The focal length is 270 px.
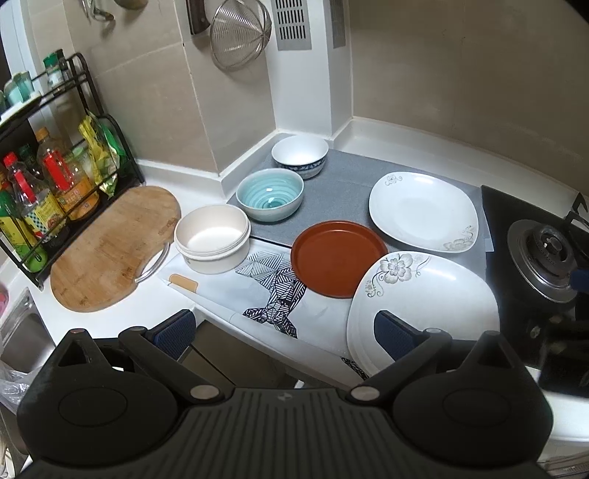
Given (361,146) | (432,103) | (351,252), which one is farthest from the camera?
(361,146)

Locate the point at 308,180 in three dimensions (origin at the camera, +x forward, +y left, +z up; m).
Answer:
(0.575, -0.033, 0.143)

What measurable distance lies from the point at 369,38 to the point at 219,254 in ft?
1.987

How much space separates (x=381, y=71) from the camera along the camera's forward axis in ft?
1.830

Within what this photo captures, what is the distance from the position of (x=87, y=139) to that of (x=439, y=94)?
33.39 inches

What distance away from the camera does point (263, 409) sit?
0.054 meters

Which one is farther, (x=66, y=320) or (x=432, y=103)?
(x=432, y=103)

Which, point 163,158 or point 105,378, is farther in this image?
point 163,158

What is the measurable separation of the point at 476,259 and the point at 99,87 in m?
0.943

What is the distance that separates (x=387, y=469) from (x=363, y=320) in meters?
0.320

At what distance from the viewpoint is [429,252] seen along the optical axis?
16.17 inches

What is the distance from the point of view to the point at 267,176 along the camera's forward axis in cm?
52.9

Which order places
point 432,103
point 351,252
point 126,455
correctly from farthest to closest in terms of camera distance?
1. point 432,103
2. point 351,252
3. point 126,455

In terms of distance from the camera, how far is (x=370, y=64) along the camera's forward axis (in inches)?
21.87

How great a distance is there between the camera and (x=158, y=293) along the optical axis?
42.6 cm

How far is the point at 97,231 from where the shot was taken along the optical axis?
526 millimetres

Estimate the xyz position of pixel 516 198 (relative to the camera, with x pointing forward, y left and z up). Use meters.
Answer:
(0.496, -0.544, 0.120)

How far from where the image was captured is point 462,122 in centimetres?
54.0

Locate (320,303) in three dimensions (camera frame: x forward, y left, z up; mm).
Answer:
(386, -39, -79)

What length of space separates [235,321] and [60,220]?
0.512 meters

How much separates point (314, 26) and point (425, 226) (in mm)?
457

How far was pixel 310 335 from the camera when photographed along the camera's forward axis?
13.79 inches

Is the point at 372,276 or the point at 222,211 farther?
the point at 222,211
